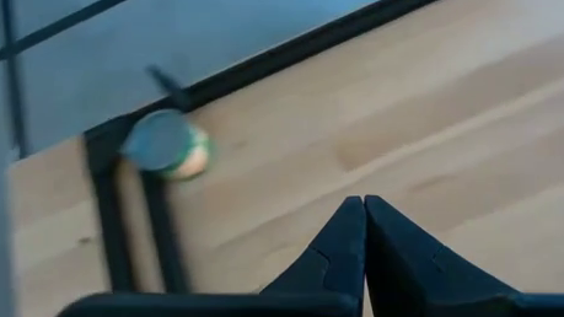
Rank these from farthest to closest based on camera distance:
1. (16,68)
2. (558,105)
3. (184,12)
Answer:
(16,68)
(184,12)
(558,105)

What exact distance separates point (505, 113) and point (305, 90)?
21.6cm

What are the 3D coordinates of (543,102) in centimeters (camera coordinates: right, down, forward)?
(26.7, -5.7, 37.7)

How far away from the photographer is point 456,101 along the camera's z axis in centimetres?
40.3

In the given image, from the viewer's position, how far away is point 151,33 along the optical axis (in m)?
1.66

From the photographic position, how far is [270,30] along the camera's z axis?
1.51 m

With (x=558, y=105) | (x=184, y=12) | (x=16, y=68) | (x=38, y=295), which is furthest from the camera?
(x=16, y=68)

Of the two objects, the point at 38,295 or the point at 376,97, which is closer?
the point at 376,97

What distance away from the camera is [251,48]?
1508mm

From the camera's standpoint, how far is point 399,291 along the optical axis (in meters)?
0.07

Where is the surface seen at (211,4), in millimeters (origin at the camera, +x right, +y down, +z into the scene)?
(-282, -630, 1632)

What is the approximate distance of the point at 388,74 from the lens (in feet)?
1.42

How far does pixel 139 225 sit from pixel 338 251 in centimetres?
42.0

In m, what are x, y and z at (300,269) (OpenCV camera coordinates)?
(0.003, 0.018, 0.066)

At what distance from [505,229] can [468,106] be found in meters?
0.13

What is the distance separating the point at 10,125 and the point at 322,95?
1705mm

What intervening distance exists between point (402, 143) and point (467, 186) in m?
0.08

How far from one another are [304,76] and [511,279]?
0.30m

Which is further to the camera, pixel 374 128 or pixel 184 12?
pixel 184 12

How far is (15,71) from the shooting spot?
1803mm

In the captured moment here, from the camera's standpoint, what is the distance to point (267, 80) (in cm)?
47.1

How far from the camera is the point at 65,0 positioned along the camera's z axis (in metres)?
1.86

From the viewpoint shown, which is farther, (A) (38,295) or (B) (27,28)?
(B) (27,28)
